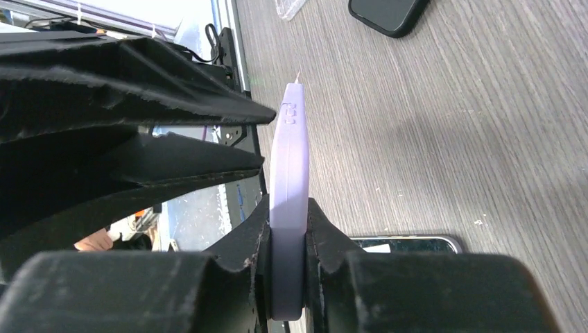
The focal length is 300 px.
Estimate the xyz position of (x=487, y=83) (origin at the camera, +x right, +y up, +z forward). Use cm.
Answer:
(12.5, 5.5, 19.3)

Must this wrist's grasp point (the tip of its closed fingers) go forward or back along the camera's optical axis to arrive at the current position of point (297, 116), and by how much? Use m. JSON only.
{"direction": "back", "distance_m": 0.034}

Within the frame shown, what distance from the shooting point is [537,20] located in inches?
6.80

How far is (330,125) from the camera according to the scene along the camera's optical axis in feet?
1.011

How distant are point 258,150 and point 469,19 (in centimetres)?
29.2

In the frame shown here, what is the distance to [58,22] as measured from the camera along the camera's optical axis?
53.9 cm

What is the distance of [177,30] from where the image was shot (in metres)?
0.707

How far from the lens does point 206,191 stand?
565 mm

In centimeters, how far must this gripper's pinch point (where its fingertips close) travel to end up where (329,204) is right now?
16.4

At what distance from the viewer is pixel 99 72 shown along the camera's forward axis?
124mm

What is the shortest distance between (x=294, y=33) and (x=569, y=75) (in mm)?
272

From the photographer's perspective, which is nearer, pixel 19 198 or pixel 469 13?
pixel 19 198

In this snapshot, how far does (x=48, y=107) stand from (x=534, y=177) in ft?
0.764

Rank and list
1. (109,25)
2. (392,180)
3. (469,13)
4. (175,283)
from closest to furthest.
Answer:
(175,283)
(469,13)
(392,180)
(109,25)

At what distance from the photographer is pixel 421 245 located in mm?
219

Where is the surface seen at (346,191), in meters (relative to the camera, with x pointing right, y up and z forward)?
(0.049, -0.023, 0.290)

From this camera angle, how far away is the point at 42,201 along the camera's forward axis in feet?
0.381

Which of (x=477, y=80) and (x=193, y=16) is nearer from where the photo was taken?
(x=477, y=80)

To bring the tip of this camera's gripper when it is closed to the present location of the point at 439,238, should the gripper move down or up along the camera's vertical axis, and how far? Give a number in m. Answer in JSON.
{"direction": "down", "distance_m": 0.033}

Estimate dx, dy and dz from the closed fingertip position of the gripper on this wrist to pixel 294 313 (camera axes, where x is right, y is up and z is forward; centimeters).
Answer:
(0.3, -3.1, -5.1)

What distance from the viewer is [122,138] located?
16.0cm

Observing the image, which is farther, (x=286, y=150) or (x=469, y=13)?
(x=469, y=13)

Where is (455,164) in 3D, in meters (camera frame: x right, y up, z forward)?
(0.112, 0.002, 0.209)

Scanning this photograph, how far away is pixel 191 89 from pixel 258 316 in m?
0.111

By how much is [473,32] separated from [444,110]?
0.176 ft

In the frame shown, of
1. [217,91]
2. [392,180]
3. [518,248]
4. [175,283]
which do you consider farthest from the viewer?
[392,180]

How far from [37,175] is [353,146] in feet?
0.750
